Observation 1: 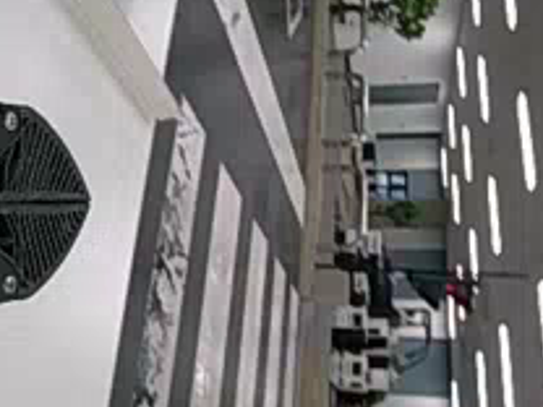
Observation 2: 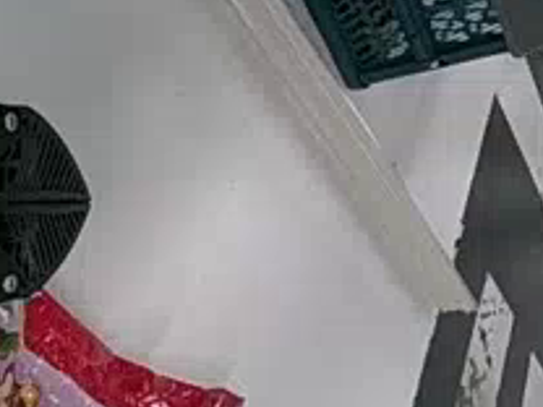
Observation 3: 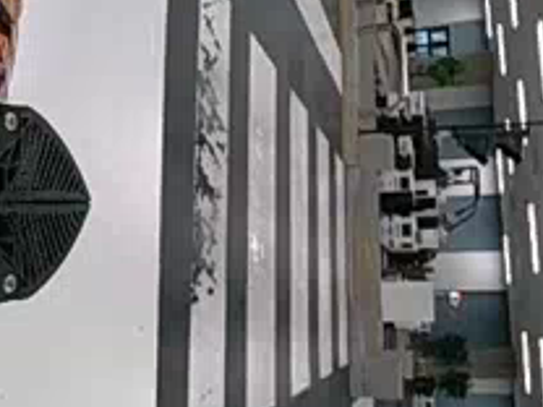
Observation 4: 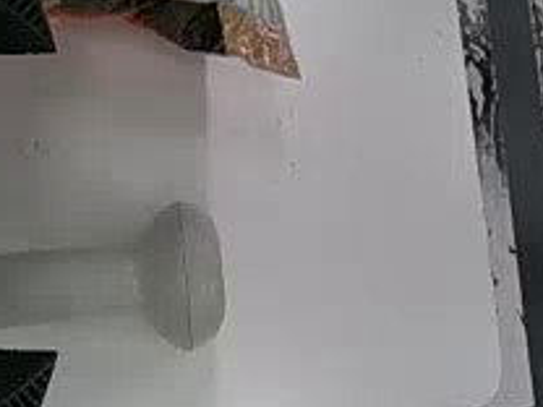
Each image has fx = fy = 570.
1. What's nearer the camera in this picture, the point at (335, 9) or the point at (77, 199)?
the point at (77, 199)
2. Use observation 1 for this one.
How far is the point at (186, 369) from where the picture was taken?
around 2.95 meters
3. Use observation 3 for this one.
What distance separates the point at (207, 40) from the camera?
around 2.75 meters
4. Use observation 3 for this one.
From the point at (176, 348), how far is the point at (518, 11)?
around 9.82 meters
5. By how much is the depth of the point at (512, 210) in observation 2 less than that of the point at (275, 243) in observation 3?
0.78 meters
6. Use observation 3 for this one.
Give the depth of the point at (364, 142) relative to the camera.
around 6.79 meters
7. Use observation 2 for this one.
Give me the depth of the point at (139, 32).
around 0.30 meters
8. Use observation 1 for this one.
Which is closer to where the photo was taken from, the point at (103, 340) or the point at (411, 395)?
the point at (103, 340)
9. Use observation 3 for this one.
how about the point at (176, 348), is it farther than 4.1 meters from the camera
no
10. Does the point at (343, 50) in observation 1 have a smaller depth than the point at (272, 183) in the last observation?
no
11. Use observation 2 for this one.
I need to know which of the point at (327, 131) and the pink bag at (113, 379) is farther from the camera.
the point at (327, 131)
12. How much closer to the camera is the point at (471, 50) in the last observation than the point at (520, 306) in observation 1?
5.32 meters
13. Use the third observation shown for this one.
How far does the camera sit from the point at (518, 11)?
around 9.94 meters
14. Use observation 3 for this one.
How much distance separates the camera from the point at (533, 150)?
around 9.89 meters
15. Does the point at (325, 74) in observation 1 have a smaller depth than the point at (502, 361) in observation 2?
no
